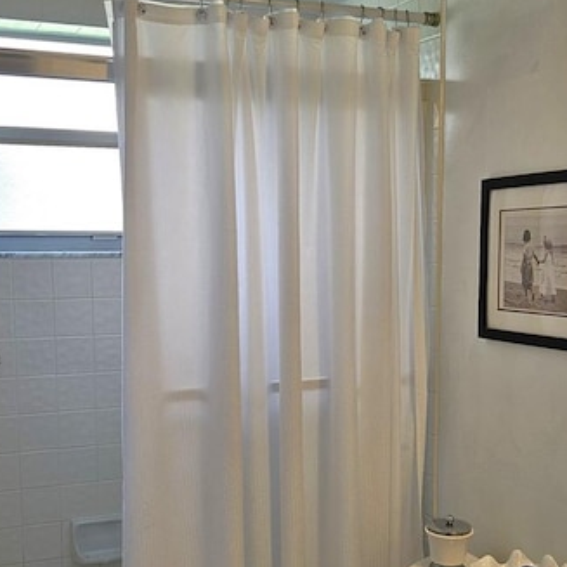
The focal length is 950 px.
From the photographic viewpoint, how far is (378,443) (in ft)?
8.51

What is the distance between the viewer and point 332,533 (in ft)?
8.30

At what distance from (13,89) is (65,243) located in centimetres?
55

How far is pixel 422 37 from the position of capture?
274cm

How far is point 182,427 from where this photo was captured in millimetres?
2400

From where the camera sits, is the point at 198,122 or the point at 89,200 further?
the point at 89,200

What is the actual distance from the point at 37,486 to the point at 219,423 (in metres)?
1.20

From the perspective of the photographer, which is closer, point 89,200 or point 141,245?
point 141,245

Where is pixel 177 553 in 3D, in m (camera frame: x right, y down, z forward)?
(-0.27, 0.69, 2.39)

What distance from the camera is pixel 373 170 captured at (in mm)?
2547

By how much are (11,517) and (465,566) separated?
172 centimetres

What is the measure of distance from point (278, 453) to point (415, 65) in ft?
3.63

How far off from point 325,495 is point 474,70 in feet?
3.93

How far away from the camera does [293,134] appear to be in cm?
244

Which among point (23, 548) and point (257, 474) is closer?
point (257, 474)

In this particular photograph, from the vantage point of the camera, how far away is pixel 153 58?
2361mm

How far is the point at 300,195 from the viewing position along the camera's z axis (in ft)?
8.24

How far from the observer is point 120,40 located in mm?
2355

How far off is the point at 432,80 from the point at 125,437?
1.29 meters

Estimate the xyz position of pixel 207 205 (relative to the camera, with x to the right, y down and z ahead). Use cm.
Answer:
(-19, -19, 239)

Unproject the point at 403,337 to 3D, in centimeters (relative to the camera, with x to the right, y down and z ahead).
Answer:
(33, 15, 263)
